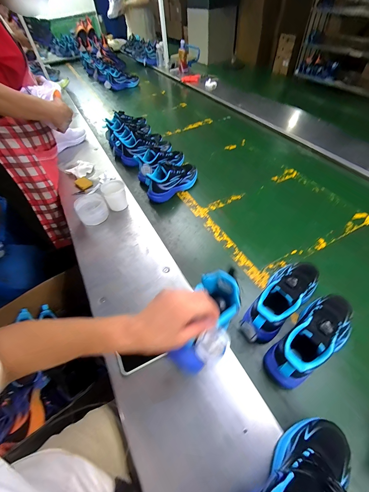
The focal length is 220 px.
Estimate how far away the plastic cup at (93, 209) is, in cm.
71.6
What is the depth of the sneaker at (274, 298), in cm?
48.8
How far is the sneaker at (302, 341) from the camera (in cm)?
42.7
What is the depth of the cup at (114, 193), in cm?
74.2
